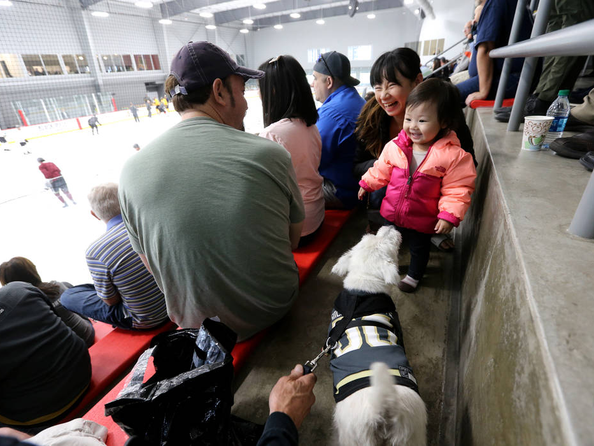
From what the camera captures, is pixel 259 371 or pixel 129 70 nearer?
pixel 259 371

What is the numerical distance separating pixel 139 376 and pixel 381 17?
64.7ft

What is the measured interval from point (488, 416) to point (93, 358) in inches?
70.9

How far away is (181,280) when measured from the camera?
995mm

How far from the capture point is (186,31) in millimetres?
13718

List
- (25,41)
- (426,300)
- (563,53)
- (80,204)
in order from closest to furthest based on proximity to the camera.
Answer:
(563,53), (426,300), (80,204), (25,41)

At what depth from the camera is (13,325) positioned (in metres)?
1.21

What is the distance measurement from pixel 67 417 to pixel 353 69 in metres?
18.6

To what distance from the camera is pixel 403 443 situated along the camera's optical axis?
0.67 metres

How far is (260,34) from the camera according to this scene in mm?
18541

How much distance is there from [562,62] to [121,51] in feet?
50.0

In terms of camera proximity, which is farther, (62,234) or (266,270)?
(62,234)

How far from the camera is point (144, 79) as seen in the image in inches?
553

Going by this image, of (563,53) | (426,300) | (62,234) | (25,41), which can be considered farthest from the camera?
(25,41)

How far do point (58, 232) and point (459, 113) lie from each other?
738cm

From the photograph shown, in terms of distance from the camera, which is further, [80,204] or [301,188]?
[80,204]

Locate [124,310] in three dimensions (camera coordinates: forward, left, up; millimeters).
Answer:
(1569, 920, -467)

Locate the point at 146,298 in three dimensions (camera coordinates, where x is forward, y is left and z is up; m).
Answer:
(1.51, 0.77, -0.39)

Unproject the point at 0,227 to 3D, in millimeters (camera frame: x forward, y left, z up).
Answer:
(6141, 6169, -100)

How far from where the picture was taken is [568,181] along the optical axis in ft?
2.83

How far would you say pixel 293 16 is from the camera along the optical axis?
17.1 metres

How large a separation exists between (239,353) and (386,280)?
64 centimetres

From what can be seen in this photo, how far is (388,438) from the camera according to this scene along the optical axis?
678mm
